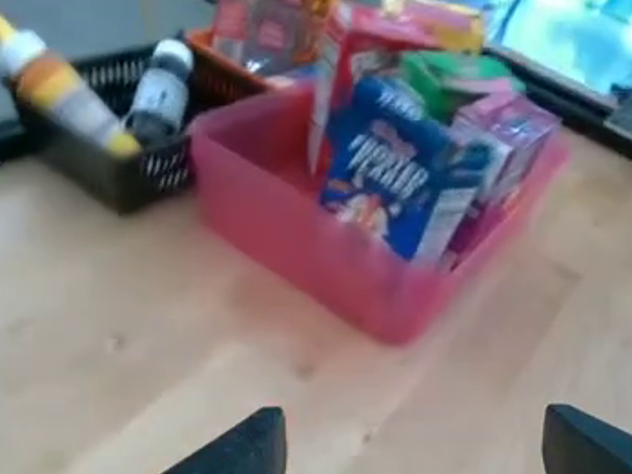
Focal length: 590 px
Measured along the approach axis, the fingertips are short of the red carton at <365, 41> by 32.7 centimetres.
